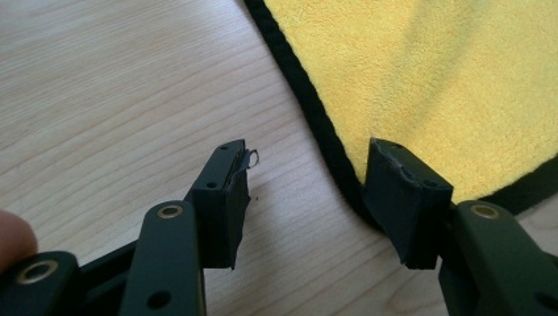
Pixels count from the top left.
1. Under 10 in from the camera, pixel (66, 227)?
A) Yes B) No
A
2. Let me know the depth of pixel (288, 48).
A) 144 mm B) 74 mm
A
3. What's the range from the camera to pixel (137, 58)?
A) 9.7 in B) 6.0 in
B
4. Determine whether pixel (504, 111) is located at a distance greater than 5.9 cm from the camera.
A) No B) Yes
B
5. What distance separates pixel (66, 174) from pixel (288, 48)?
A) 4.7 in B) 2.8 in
A
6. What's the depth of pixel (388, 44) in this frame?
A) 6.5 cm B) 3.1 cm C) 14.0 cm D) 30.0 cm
C
